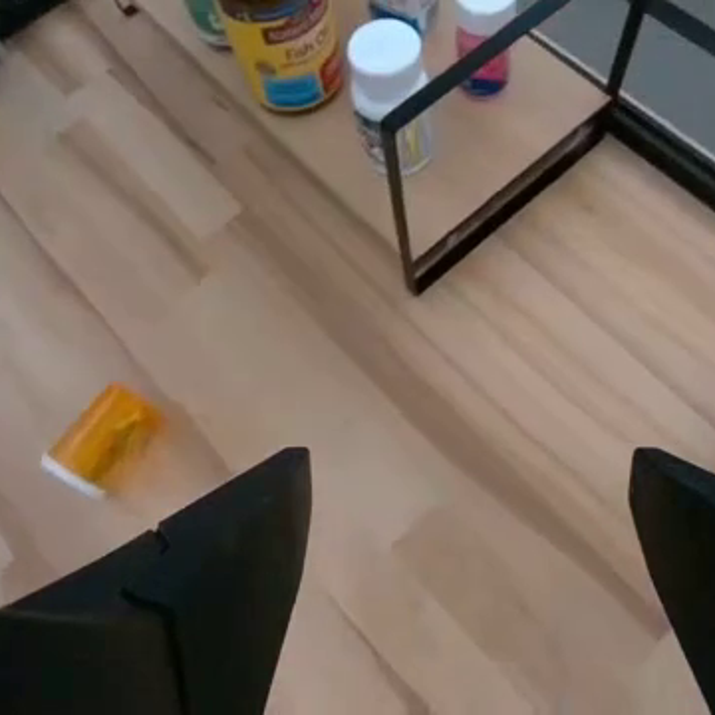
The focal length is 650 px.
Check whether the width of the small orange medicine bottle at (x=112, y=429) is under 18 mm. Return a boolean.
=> False
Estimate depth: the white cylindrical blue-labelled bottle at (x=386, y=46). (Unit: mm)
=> About 377 mm
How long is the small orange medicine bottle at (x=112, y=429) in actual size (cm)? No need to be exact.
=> About 7 cm
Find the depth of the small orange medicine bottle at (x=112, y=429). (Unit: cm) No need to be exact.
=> About 42 cm
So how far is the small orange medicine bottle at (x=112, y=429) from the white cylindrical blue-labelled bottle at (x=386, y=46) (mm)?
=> About 295 mm
